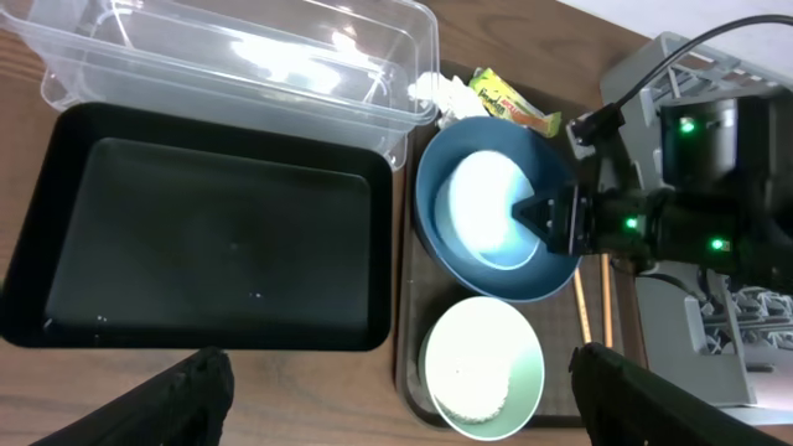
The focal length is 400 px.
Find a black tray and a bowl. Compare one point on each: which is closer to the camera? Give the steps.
Black tray: at (205, 239), depth: about 34.9 cm
Bowl: at (480, 359), depth: about 38.7 cm
Depths: 34.9 < 38.7
Closer: black tray
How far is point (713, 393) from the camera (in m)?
0.409
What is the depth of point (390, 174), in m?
0.390
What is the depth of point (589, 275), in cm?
48.2
